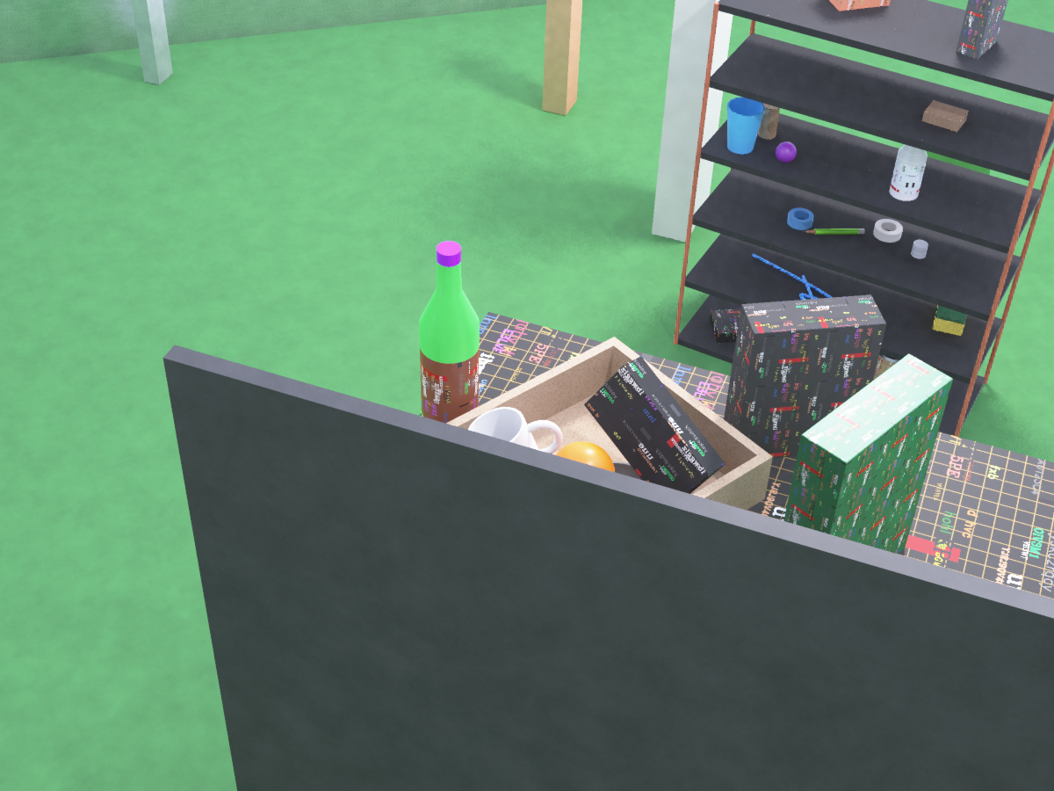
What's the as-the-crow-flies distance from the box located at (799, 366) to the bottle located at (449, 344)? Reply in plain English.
A string stretched from the box located at (799, 366) to the bottle located at (449, 344) would measure 0.44 meters.

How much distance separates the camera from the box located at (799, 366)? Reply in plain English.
The photo places the box located at (799, 366) at a depth of 1.90 meters.

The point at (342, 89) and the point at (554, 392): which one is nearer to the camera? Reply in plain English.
The nearer to the camera, of the point at (342, 89) and the point at (554, 392), is the point at (554, 392).

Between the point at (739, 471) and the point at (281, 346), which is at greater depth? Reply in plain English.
Comparing the point at (739, 471) with the point at (281, 346), the object at greater depth is the point at (281, 346).

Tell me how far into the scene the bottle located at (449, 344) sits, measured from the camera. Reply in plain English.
Relative to the camera, the bottle located at (449, 344) sits at a depth of 1.88 meters.

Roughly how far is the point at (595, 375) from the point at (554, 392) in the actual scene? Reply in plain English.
The vector from the point at (595, 375) to the point at (554, 392) has a length of 0.08 meters.

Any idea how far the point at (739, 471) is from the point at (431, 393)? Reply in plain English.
The actual distance between the point at (739, 471) and the point at (431, 393) is close to 0.41 meters.

